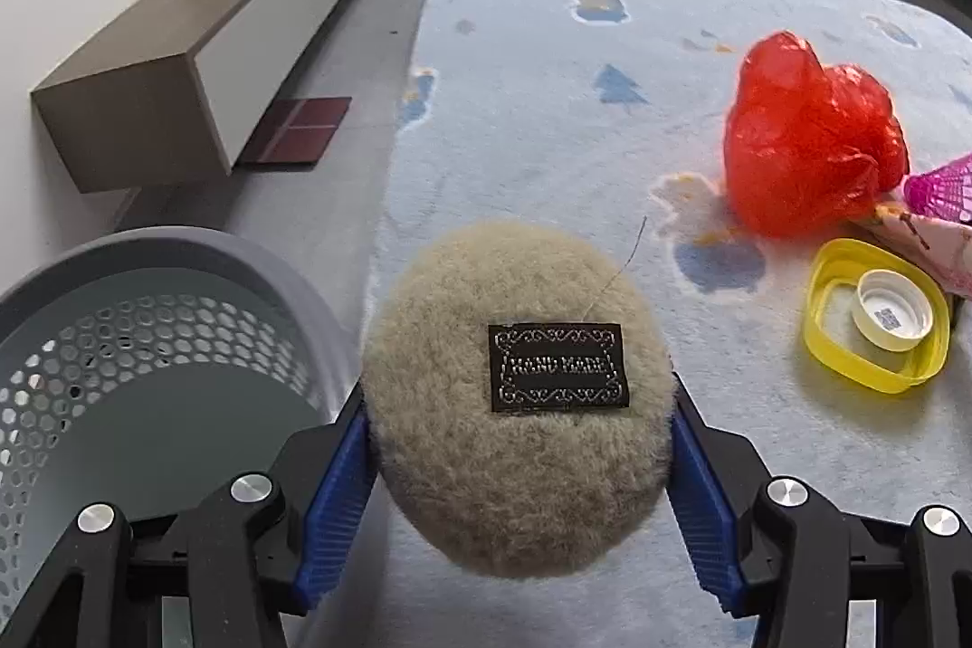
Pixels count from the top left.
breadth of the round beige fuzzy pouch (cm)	5.7
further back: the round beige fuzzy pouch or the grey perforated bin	grey perforated bin
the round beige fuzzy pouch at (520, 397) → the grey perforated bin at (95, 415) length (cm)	31.8
